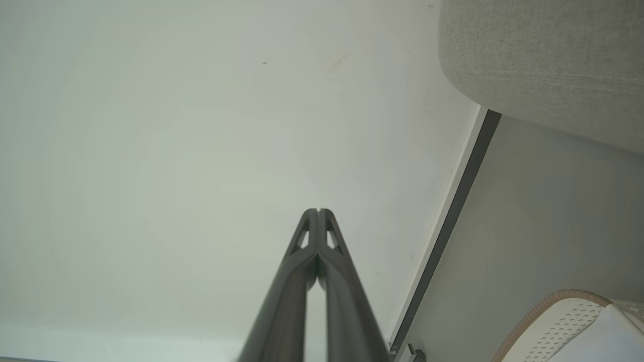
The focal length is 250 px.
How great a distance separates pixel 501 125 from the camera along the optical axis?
0.612 meters

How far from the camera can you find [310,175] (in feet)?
2.191

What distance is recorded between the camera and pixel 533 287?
0.503m

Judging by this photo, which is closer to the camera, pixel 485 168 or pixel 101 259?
pixel 485 168

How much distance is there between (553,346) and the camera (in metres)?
0.384

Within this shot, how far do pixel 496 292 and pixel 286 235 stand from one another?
1.901 feet

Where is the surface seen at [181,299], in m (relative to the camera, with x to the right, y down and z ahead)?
(-0.496, 0.352, 0.862)

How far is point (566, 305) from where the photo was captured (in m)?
0.329

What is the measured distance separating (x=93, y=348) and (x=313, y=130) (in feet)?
4.179

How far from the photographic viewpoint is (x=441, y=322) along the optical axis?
0.807 metres

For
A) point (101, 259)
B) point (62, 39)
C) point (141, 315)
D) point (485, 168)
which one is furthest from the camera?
point (141, 315)

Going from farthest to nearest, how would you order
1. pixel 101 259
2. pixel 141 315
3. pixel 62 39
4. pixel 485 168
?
pixel 141 315, pixel 101 259, pixel 485 168, pixel 62 39

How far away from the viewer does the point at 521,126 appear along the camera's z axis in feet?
1.813

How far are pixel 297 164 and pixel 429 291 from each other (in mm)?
672

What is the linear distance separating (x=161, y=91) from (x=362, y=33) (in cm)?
46.2

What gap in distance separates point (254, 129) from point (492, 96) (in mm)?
489

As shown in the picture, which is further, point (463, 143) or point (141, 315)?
point (141, 315)

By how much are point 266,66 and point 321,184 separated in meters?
0.313

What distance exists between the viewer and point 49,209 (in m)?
0.660

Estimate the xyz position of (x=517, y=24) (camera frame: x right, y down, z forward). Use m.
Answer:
(0.160, -0.143, 0.190)

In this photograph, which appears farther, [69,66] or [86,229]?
[86,229]

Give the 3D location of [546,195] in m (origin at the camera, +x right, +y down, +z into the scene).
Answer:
(0.463, -0.010, 0.490)

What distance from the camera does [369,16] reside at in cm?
50.0
